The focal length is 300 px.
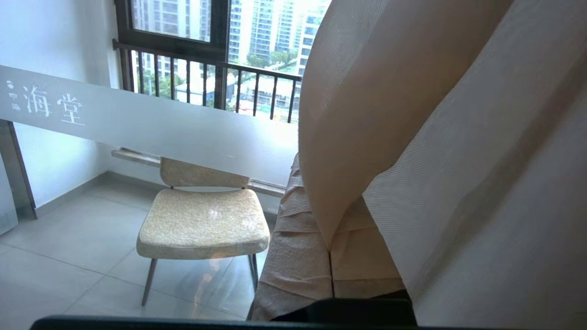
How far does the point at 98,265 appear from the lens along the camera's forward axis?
5.390ft

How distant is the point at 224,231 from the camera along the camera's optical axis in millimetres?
1453

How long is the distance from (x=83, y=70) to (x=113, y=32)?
32.5 centimetres

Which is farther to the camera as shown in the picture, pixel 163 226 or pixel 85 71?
pixel 85 71

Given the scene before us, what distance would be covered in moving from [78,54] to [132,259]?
1354 millimetres

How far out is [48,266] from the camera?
5.234ft

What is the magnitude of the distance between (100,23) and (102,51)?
0.172m

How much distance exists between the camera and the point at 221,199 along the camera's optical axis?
1722mm

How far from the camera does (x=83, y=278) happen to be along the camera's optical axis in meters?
1.557

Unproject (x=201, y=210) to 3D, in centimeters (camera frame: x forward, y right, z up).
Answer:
(159.0, -50.6, -21.6)

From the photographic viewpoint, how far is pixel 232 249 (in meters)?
1.393

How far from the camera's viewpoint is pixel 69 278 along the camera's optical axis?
1.545 metres

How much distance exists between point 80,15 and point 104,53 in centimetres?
24.2

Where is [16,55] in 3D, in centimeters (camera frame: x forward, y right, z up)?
(157.2, -149.2, 61.8)

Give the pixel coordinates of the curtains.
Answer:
(435, 138)

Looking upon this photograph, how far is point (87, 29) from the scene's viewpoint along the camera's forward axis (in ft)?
6.249
